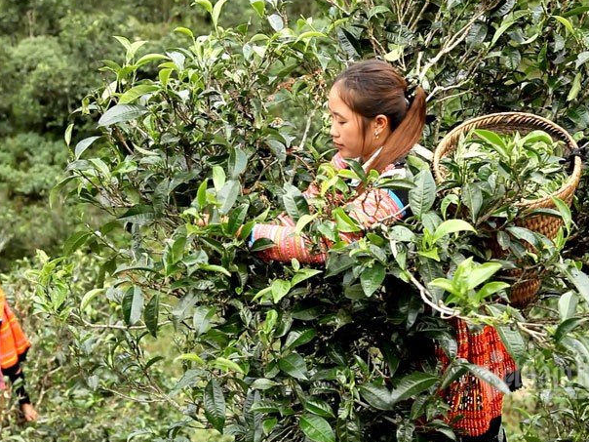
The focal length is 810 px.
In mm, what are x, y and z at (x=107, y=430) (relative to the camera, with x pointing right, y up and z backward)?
(-813, -912, -3522)

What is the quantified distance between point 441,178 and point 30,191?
640 centimetres

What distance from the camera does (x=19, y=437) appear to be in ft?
10.5

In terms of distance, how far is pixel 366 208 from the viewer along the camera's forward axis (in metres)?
1.44

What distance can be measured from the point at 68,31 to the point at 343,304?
789 cm

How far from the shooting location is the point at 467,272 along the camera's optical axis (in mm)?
1189

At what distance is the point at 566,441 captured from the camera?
2.15m

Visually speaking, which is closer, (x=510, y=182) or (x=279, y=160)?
(x=510, y=182)

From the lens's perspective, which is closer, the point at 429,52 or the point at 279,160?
the point at 279,160

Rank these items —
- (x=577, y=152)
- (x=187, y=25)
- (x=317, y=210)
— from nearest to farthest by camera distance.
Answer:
(x=317, y=210) < (x=577, y=152) < (x=187, y=25)

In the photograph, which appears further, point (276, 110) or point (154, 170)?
point (276, 110)

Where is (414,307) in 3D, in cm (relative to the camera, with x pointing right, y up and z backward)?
(20, -15, -137)

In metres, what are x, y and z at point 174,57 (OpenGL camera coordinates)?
(-0.24, 0.33, -1.63)

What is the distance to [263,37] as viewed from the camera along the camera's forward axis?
1.75m

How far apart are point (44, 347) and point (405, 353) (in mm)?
3030

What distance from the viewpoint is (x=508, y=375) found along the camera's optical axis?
1.79m

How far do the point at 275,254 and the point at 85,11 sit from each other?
8.55m

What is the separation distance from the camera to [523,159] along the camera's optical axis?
135 cm

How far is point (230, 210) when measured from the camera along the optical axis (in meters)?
1.43

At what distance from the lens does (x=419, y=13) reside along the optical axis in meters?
2.00

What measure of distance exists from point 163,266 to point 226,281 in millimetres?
134

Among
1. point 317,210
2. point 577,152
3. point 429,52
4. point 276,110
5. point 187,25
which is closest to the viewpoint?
point 317,210

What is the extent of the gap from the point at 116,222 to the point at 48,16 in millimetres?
8398
